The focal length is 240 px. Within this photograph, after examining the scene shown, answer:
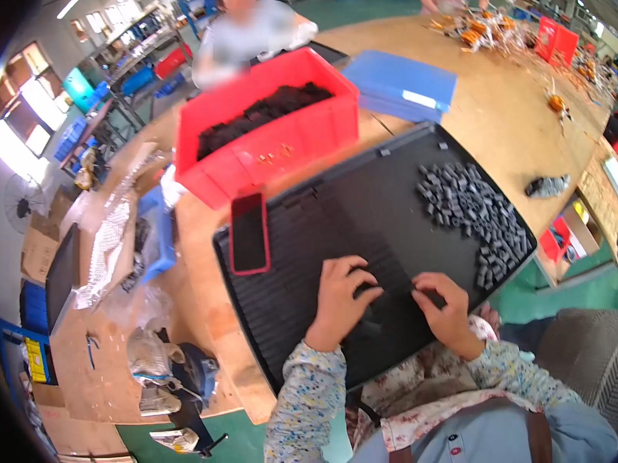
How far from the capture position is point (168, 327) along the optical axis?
0.455 meters

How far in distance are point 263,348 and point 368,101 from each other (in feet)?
1.943

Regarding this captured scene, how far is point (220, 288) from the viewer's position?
47.2cm

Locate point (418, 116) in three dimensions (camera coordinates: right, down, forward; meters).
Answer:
(0.260, -0.281, 0.487)

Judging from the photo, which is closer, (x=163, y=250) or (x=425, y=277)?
(x=425, y=277)

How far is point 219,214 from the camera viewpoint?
21.27 inches

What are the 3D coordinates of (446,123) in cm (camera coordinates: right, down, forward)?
(36.3, -29.3, 51.4)

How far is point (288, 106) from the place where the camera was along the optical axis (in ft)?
1.730

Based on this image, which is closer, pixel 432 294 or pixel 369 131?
pixel 432 294

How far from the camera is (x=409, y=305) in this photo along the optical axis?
36.4 centimetres

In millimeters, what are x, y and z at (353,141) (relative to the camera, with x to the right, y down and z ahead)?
(98, -205, 510)

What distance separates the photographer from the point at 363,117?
0.549 metres

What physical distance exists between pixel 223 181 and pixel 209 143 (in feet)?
0.434

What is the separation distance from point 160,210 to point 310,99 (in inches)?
18.67

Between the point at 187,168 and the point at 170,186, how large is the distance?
0.186 m

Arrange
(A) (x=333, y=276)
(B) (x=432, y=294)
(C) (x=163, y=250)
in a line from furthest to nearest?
(C) (x=163, y=250) → (A) (x=333, y=276) → (B) (x=432, y=294)

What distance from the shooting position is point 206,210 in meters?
0.543

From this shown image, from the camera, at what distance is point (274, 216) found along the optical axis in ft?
1.562

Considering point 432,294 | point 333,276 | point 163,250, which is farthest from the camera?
point 163,250

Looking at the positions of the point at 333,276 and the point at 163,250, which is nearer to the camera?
the point at 333,276

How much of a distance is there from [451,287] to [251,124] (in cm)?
50.5

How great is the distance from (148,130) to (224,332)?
3.408 ft

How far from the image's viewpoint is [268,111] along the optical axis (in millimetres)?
538
